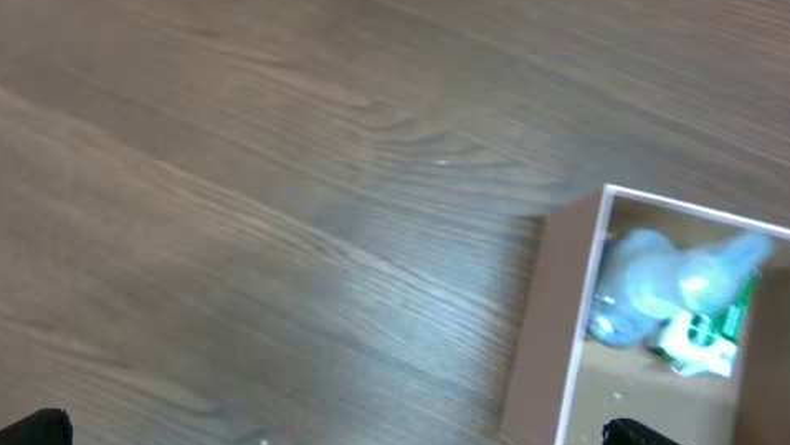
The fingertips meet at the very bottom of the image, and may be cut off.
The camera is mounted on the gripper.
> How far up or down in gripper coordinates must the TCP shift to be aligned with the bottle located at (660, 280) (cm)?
Move 7.5 centimetres down.
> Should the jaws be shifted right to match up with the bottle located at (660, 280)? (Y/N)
Y
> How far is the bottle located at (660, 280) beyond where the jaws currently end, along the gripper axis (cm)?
18.9 centimetres or so.
